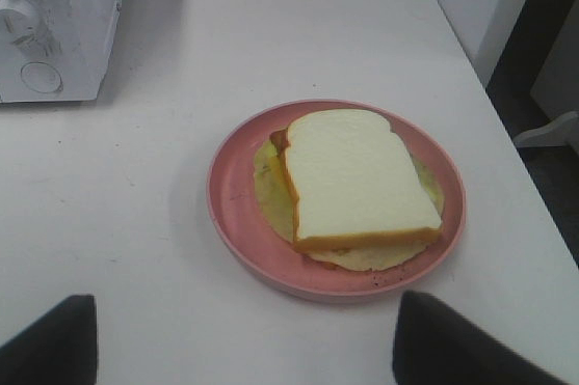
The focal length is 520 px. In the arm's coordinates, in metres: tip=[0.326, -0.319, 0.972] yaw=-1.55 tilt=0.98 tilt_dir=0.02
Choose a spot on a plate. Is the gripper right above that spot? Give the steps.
Plate: pixel (231, 211)
Spot straight below the gripper: below the image
Error right in the image ≈ -0.006 m
Error up in the image ≈ 0.201 m
Image right, in the arm's axes = (cos(yaw), sin(yaw)) = (cos(-1.55), sin(-1.55)) = (0.021, -1.000)
Image up, in the arm's axes = (-sin(yaw), cos(yaw)) = (1.000, 0.021)
Move = error right × image right + error up × image up = -0.006 × (0.021, -1.000) + 0.201 × (1.000, 0.021) = (0.201, 0.010) m
Target = tip + move = (0.326, -0.319) + (0.201, 0.010) = (0.527, -0.309) m
Distance to move = √(0.201² + 0.010²) = 0.201 m
Lined up (within 0.02 m)? 0.201 ≥ 0.02, so no
